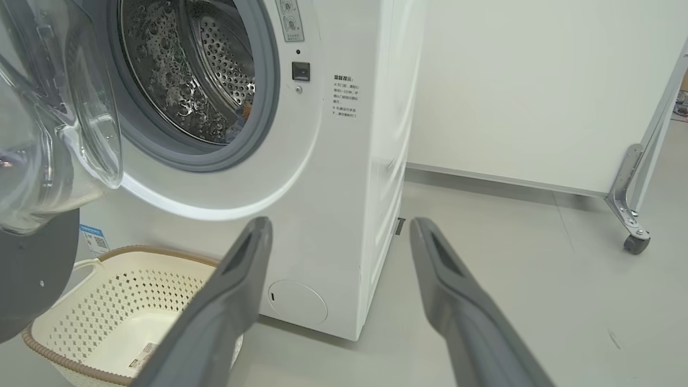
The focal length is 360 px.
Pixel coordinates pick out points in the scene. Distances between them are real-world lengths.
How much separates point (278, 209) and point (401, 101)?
0.284m

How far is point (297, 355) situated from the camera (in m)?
0.607

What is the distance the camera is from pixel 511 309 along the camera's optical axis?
732 millimetres

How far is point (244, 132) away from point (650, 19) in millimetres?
960

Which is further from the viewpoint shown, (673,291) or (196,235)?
(673,291)

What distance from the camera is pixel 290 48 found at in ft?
1.408

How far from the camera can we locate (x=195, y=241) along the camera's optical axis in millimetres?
595

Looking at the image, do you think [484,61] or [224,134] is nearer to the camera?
[224,134]

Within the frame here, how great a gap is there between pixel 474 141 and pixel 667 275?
57.6 cm

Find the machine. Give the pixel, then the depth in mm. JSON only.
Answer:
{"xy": [355, 174], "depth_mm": 455}

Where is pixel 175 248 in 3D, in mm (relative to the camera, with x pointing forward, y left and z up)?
(618, 308, -99)

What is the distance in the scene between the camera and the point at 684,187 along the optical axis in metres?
1.286

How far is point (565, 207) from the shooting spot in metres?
1.121

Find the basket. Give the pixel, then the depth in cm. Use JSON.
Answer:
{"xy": [104, 297], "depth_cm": 59.3}

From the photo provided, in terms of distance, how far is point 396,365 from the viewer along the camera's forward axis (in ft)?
1.976

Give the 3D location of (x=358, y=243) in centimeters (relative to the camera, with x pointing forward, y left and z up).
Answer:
(50.3, -2.1, -7.2)

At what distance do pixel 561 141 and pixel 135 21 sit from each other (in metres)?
1.044

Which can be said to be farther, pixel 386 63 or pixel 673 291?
pixel 673 291

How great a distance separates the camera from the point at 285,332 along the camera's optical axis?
0.648 m

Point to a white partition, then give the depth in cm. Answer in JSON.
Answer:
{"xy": [552, 60], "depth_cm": 92.4}
